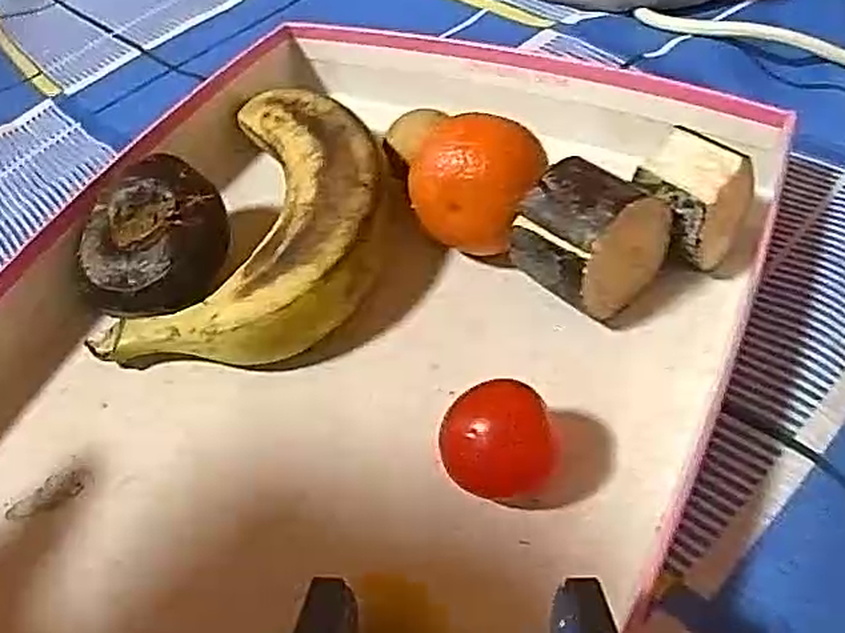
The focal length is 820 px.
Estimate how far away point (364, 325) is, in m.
0.217
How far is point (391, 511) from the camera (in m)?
0.183
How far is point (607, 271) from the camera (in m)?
0.196
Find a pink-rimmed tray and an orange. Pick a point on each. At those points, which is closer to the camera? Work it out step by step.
Pink-rimmed tray: pixel (104, 537), depth: about 18.3 cm
Orange: pixel (473, 164), depth: about 20.5 cm
Comparison: 18.3 < 20.5
Closer: pink-rimmed tray
